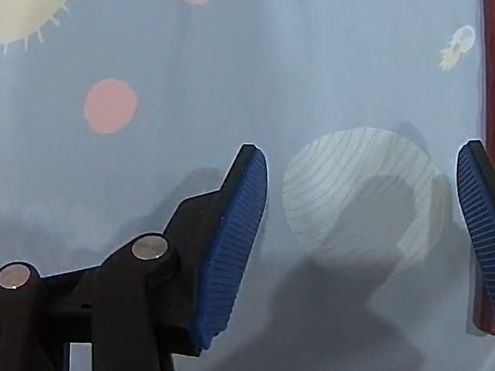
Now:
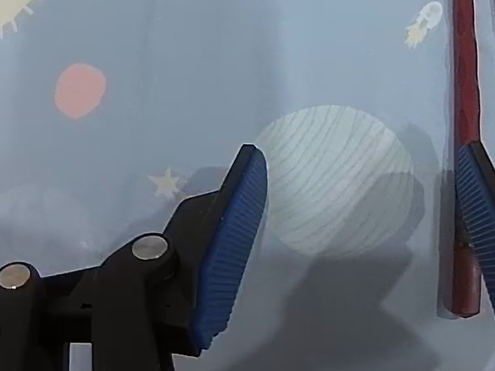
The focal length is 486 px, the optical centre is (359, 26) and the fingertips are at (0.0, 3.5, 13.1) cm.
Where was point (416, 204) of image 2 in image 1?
[449, 226]
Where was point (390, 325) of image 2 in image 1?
[408, 337]
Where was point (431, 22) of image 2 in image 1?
[464, 46]
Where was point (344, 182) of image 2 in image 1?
[378, 203]
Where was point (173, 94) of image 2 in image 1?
[206, 113]
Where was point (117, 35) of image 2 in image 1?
[148, 51]
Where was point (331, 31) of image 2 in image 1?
[366, 54]
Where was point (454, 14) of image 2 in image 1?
[485, 38]
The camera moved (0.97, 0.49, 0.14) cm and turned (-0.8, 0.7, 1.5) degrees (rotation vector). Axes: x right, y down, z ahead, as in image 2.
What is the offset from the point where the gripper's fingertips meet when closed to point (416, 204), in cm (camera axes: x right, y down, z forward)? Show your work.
In image 1: (449, 226)
Lens distortion: too large to triangulate
Depth ≈ 13.4 cm
Right of the camera ≈ 1.6 cm
Down from the camera ≈ 5.2 cm
From the fingertips = (right, down, depth) - fingertips = (1.6, 5.2, 13.4) - (0.0, 3.5, 13.1) = (1.6, 1.7, 0.3) cm
Between the fingers? maybe
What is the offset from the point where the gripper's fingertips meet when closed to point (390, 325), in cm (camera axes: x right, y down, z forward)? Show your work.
In image 1: (408, 337)
Lens distortion: too large to triangulate
Depth ≈ 11.5 cm
Right of the camera ≈ 0.9 cm
Down from the camera ≈ 8.2 cm
From the fingertips = (right, down, depth) - fingertips = (0.9, 8.2, 11.5) - (0.0, 3.5, 13.1) = (0.9, 4.7, -1.6) cm
Between the fingers? no
